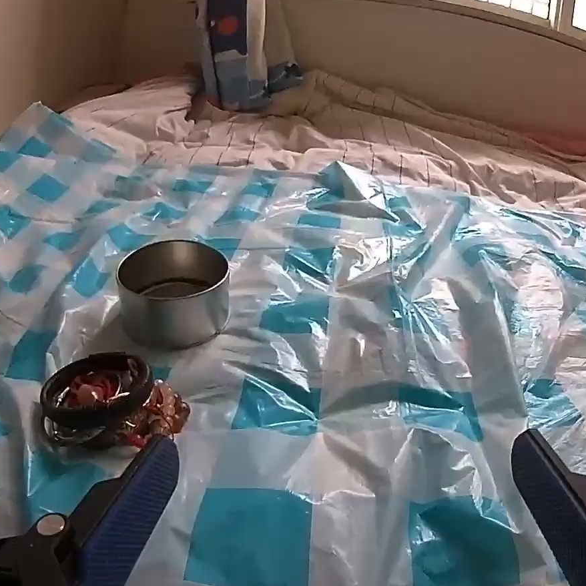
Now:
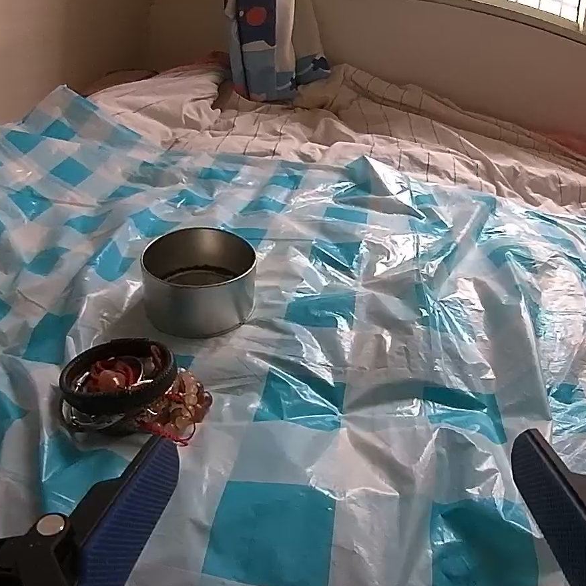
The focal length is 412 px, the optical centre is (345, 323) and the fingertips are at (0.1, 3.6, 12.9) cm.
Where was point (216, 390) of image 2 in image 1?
[194, 400]
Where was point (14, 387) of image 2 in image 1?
out of view
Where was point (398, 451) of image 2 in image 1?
[373, 453]
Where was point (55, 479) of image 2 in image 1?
[40, 493]
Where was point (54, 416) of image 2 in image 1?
[36, 432]
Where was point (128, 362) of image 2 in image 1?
[106, 376]
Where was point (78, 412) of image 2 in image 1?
[60, 427]
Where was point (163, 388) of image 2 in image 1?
[140, 400]
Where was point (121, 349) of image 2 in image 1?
[100, 363]
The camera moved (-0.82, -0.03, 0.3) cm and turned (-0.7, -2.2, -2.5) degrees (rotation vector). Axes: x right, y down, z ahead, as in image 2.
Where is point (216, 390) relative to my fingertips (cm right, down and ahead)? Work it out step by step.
In image 1: (194, 400)
Lens distortion: small
Without the rotation = (194, 400) rotated by (0.7, 2.2, 2.5) degrees = (209, 388)
Shift in x = 209 - 216 = -7 px, too small to triangulate
Estimated depth ≈ 26.9 cm
Right of the camera ≈ -8.8 cm
Down from the camera ≈ 4.5 cm
Offset = (right, down, depth) - fingertips = (-8.8, 4.5, 26.9) - (0.1, 3.6, 12.9) = (-8.9, 0.9, 14.0) cm
Between the fingers? no
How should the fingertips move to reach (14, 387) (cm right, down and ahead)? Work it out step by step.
In image 1: out of view, so can't triangulate
Estimated depth ≈ 22.0 cm
Right of the camera ≈ -23.6 cm
Down from the camera ≈ 4.6 cm
Offset = (right, down, depth) - fingertips = (-23.6, 4.6, 22.0) - (0.1, 3.6, 12.9) = (-23.7, 1.0, 9.1) cm
Between the fingers? no
